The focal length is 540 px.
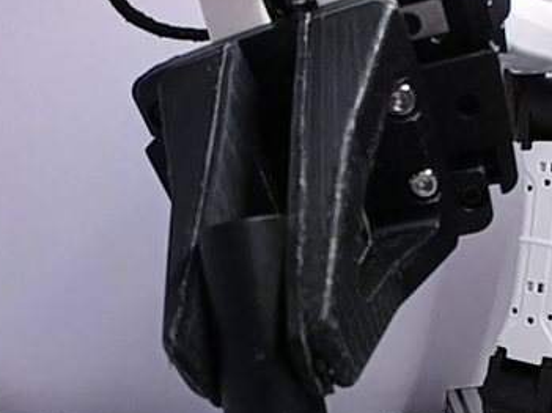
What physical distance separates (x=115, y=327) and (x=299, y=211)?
693 mm

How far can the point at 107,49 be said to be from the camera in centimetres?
65.9

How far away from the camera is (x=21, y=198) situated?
2.307ft

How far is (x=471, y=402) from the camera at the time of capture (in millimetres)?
634

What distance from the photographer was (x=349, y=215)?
0.081 m

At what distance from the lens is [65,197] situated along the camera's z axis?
695 millimetres

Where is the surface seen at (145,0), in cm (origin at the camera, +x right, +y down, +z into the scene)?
(-16.6, -26.7, 64.3)

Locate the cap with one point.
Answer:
(264, 355)

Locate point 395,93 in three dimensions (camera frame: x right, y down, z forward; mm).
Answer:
(26, -25, 112)

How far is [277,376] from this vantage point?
7.3 centimetres

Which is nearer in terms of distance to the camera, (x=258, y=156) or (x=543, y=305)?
(x=258, y=156)

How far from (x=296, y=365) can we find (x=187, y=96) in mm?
68

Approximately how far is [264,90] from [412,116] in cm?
3.4

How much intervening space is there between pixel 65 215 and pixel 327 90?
2.208 feet

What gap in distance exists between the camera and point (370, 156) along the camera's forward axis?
0.304 feet

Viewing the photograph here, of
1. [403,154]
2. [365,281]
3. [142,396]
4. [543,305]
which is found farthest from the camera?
[142,396]

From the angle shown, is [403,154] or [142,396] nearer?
[403,154]

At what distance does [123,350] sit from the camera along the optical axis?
71.8cm
